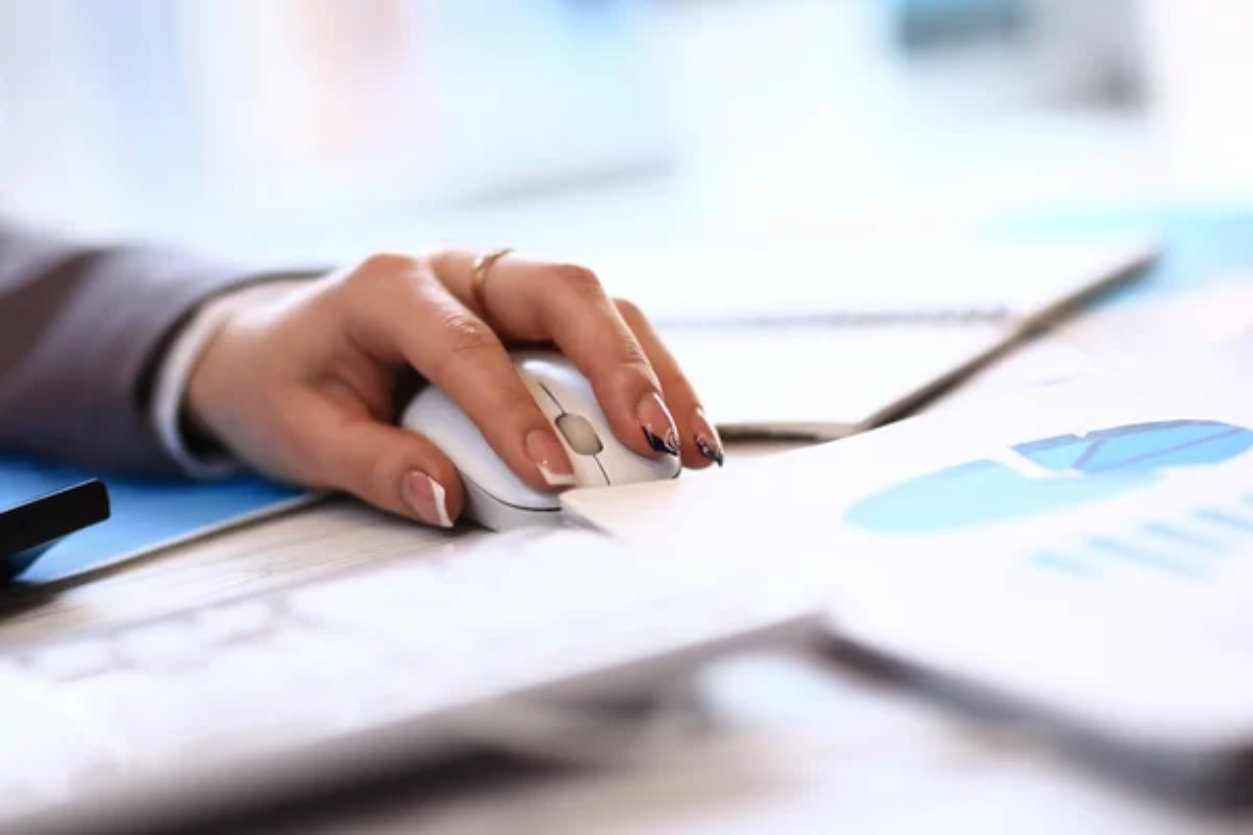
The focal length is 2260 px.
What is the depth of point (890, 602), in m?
0.581
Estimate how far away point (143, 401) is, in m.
0.877
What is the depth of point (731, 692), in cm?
56.3
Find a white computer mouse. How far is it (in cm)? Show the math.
Location: (571, 428)
Opposite edges: (402, 424), (677, 460)
Size in the image = √((677 − 402)² + (460 − 424)²) = 277 px
True size ≈ 9.0 cm
Distance from the camera = focal length × true size ÷ size in the image = 2260 × 9.0 ÷ 277 = 73.4 cm
